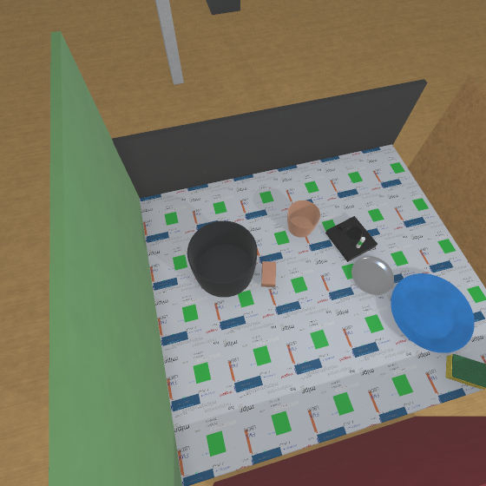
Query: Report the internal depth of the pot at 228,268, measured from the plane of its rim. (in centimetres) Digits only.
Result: 13
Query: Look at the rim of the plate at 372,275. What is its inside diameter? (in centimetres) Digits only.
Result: 13
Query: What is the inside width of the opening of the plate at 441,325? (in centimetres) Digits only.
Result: 24
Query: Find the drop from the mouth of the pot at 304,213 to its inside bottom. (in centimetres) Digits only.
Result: 8
